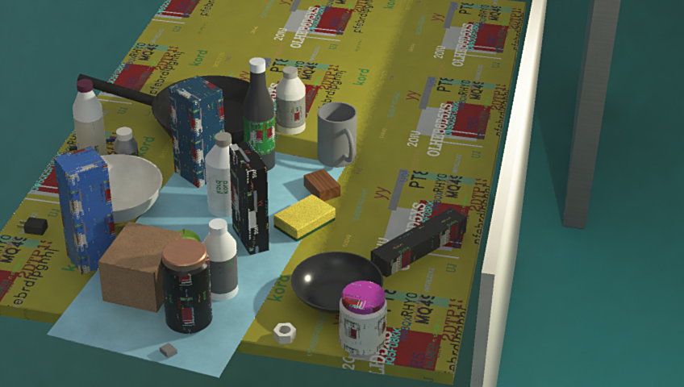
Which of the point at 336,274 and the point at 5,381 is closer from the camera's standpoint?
the point at 336,274

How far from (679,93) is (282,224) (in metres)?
2.37

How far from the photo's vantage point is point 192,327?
2.09 meters

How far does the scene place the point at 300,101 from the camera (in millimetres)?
2569

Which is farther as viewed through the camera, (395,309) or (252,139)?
(252,139)

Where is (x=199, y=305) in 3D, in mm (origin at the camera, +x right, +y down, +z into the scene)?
(-232, 183, 2067)

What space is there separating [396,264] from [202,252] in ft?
1.23

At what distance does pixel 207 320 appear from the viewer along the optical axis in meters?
2.10

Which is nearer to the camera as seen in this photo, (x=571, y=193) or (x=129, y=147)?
(x=129, y=147)

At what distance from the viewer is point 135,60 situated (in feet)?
9.34

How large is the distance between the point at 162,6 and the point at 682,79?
207.2 cm

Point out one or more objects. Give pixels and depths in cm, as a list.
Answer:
- sponge [304, 218]: 232.0 cm
- nut [282, 336]: 207.6 cm

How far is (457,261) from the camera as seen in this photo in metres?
2.27

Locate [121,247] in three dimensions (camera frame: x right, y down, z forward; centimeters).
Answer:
(-37.3, 9.1, 214.7)

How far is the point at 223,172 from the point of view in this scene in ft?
7.57

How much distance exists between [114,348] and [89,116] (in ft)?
1.80

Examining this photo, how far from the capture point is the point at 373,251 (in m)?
2.23

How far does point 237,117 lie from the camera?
264.6cm
